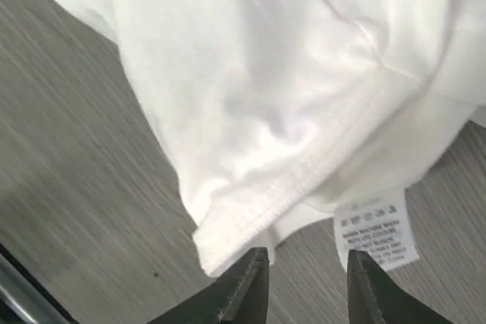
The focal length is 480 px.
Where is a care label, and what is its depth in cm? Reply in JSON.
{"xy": [374, 224], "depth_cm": 17.6}
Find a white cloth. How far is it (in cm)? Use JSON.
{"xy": [308, 54], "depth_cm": 17.1}
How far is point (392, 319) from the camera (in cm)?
8.9
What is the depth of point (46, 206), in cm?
27.8
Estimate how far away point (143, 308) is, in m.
0.302
